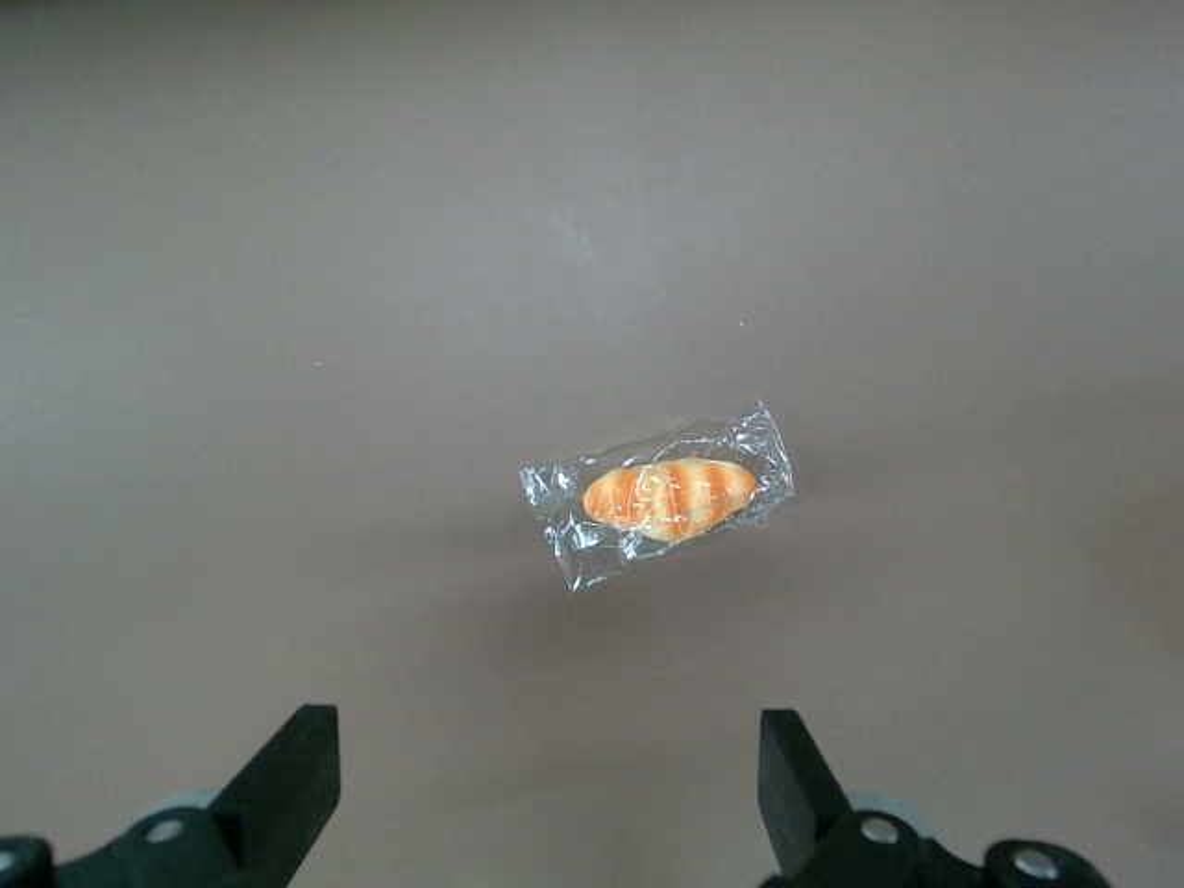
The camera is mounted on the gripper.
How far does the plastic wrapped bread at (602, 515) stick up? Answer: Its top is 3cm up.
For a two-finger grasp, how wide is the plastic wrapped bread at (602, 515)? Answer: That'd be about 9cm.
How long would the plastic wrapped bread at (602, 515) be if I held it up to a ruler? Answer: It measures roughly 20cm.
